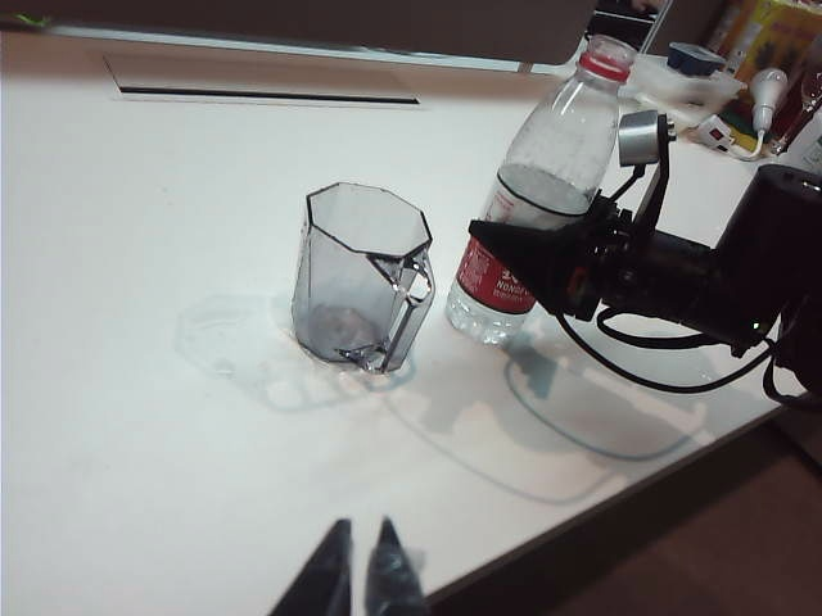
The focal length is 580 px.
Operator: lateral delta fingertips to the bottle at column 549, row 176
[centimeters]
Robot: 8.7 cm right
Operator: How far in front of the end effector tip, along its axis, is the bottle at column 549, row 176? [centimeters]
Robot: 30.0 cm
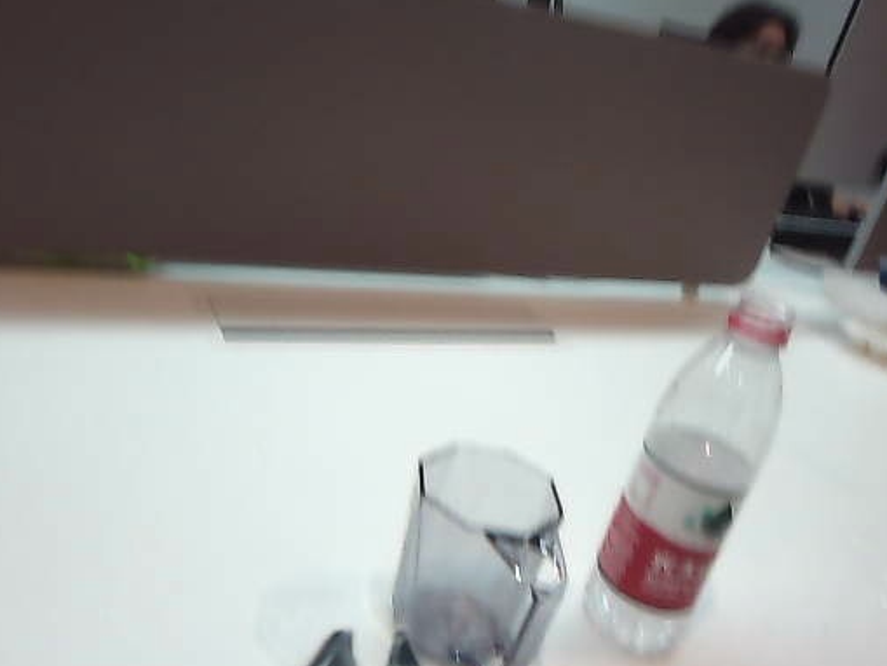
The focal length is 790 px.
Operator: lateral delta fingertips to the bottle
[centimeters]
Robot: 14.3 cm right
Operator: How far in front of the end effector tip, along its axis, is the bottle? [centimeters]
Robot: 27.9 cm
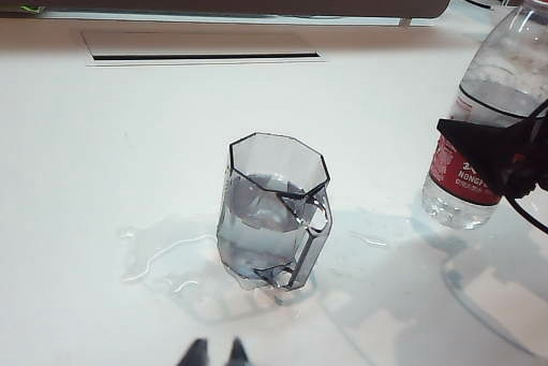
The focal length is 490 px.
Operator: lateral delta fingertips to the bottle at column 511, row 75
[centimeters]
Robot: 19.6 cm right
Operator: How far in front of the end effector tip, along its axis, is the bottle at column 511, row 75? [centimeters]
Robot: 30.2 cm
